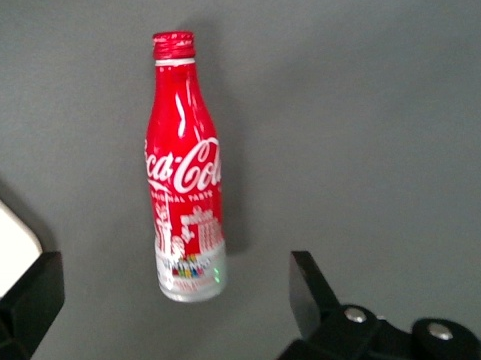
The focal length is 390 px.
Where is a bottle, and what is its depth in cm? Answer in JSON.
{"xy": [182, 143], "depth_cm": 23.9}
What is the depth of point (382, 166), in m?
0.30
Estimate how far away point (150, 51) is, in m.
0.28
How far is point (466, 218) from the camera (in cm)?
30.9
